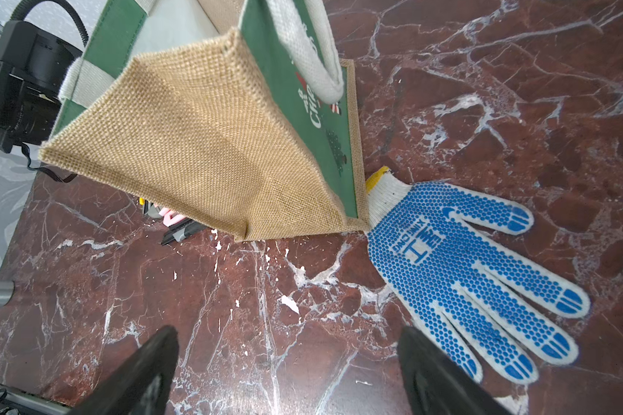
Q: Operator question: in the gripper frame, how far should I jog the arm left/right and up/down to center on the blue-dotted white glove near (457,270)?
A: 172 mm right, 88 mm down
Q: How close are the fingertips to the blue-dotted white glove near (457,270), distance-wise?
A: ~234 mm
